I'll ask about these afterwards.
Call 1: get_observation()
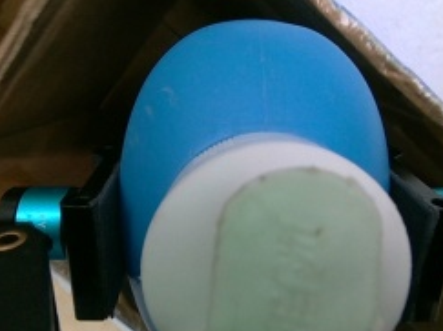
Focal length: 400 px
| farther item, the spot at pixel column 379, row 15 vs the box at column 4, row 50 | The spot at pixel column 379, row 15. |
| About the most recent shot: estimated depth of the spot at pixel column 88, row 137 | 203 mm. |
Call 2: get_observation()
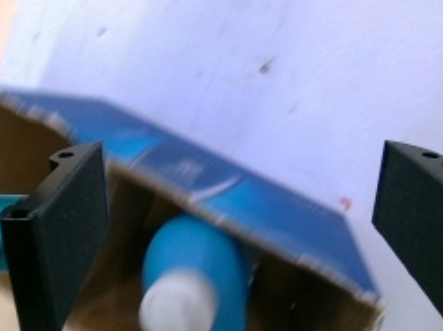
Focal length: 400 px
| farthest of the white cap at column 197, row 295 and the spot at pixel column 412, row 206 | The white cap at column 197, row 295. |
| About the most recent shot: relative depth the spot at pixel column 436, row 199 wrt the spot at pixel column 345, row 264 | -133 mm. |
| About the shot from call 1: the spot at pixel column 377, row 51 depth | 94 mm. |
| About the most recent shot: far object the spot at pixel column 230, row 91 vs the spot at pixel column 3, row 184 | The spot at pixel column 230, row 91. |
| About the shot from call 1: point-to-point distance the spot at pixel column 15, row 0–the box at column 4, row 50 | 185 mm. |
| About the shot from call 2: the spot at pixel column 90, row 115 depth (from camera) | 272 mm. |
